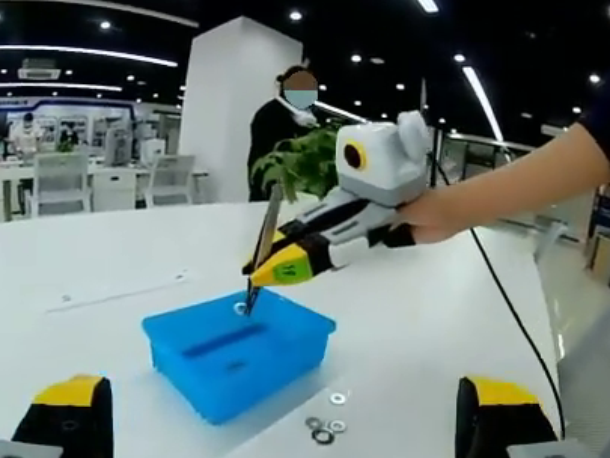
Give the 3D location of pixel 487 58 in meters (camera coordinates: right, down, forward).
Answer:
(2.384, -2.204, 3.174)

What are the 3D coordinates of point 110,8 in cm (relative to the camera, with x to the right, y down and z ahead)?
(-232.6, -279.0, 267.1)

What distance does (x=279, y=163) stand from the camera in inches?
32.43

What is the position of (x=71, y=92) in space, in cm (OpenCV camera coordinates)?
(-437.5, -267.8, 443.8)

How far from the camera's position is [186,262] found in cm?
57.5

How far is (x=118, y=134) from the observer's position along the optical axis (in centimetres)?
291.8

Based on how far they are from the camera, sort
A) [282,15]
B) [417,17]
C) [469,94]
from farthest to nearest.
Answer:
[469,94] > [282,15] > [417,17]

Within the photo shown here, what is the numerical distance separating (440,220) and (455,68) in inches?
181.54

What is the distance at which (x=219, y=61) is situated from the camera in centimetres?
317.1

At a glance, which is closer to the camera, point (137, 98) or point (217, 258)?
point (217, 258)

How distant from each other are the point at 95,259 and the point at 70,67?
20.330 feet

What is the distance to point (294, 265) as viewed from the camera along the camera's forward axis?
0.248 m

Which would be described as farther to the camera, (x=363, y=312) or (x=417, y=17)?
(x=417, y=17)

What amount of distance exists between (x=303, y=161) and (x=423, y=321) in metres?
0.494

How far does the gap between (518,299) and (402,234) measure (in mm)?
512

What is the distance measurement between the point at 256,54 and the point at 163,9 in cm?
138.5

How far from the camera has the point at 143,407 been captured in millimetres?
217

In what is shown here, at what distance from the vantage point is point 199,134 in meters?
3.372

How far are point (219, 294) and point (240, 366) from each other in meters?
0.183

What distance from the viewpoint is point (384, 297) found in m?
0.542

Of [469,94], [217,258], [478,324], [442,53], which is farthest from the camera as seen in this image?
[469,94]

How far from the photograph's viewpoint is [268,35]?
127.64 inches

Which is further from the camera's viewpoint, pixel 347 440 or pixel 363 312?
pixel 363 312
